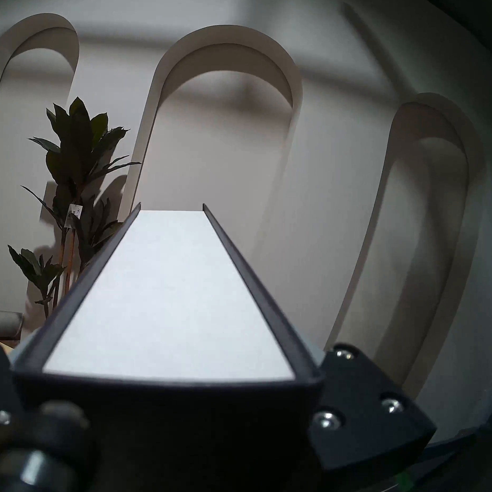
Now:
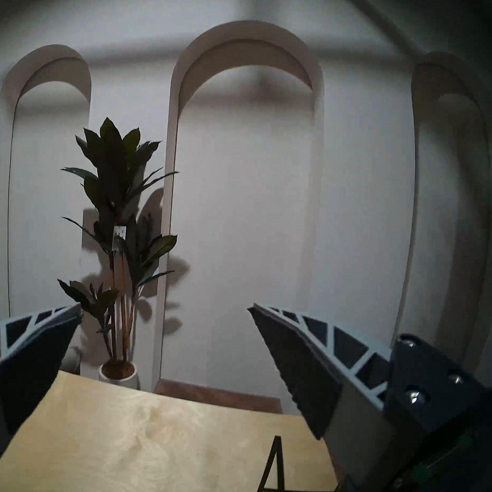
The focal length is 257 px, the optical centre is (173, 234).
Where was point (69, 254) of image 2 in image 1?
[29, 223]
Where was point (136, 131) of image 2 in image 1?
[104, 115]
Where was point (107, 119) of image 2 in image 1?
[78, 99]
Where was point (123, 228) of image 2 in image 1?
[79, 208]
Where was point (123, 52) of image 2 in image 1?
[115, 33]
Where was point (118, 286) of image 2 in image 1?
[66, 262]
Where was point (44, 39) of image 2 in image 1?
[44, 6]
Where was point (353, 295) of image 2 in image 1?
[288, 311]
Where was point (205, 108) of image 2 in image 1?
[185, 105]
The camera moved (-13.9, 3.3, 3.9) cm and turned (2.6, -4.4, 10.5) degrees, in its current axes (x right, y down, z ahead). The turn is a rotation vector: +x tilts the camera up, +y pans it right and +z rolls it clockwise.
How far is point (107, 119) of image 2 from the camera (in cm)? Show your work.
Match in image 1: (78, 99)
Lens distortion: too large to triangulate
Estimated depth ≈ 105.9 cm
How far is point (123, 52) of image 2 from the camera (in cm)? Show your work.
Match in image 1: (115, 33)
Lens distortion: too large to triangulate
Estimated depth ≈ 140.3 cm
